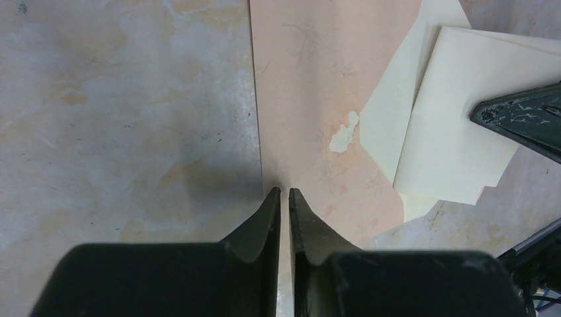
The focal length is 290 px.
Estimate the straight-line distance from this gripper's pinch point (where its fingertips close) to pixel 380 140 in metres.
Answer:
0.074

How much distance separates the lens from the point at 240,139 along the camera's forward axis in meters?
0.136

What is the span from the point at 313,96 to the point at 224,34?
5.4 centimetres

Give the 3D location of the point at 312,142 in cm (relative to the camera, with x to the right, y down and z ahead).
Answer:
(1.5, -0.8, 15.6)

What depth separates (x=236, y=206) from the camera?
14.4cm

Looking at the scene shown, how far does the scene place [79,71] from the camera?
3.95 inches

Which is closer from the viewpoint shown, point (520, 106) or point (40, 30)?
point (40, 30)

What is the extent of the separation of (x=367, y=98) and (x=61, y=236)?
0.529 feet

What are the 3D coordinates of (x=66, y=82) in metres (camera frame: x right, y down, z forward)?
(-0.077, -0.027, 0.099)

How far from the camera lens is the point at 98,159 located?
11.0 cm

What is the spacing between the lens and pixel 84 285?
3.1 cm

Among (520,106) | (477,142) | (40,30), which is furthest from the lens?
(477,142)

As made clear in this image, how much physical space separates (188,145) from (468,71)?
0.172m

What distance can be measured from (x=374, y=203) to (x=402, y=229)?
4.4 centimetres

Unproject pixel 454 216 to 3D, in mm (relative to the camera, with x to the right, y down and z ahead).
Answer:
(149, 51, 250)

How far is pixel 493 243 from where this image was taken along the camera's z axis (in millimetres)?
303

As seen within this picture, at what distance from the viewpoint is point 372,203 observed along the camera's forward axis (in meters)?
0.192

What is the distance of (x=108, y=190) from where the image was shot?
11.4 centimetres

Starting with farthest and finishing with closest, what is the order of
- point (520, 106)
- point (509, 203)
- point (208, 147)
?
1. point (509, 203)
2. point (520, 106)
3. point (208, 147)

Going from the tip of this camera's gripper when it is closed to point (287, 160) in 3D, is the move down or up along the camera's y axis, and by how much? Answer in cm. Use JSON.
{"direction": "up", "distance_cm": 1.8}

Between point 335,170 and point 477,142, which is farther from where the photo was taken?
point 477,142

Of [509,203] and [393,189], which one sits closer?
[393,189]

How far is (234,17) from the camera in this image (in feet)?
0.396

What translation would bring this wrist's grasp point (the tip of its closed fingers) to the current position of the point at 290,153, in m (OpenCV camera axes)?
(0.003, -0.022, 0.002)

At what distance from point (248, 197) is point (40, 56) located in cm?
9.8

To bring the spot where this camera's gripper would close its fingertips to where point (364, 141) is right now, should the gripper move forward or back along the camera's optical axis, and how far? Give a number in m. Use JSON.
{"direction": "forward", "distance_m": 0.025}

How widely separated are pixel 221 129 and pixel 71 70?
59mm
